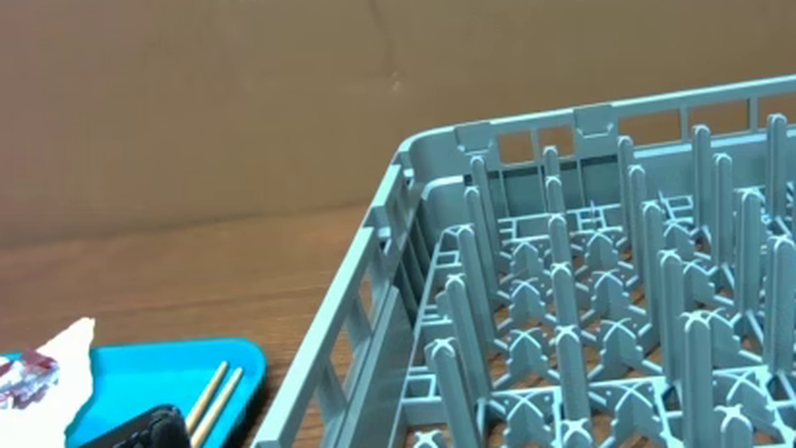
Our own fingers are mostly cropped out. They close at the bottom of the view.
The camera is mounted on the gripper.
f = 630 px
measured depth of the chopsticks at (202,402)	15.7 inches
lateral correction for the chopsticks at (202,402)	Left
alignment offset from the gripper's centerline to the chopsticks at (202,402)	Left by 7.3 inches, down by 8.1 inches
